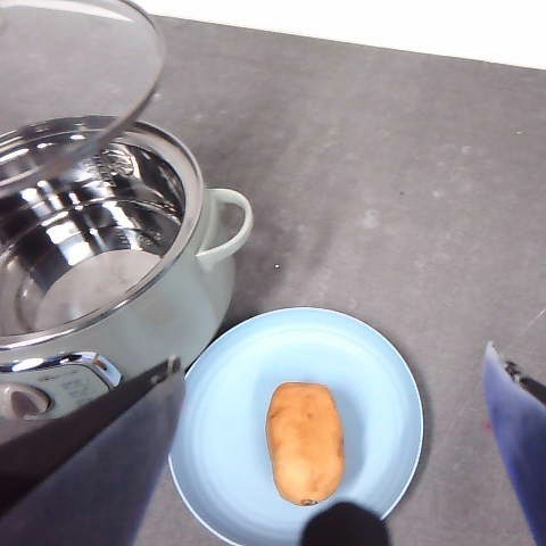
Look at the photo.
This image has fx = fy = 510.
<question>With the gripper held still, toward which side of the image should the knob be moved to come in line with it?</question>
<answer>right</answer>
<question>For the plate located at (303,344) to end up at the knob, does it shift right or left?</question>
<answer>left</answer>
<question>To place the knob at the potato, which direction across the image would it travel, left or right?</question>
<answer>right</answer>
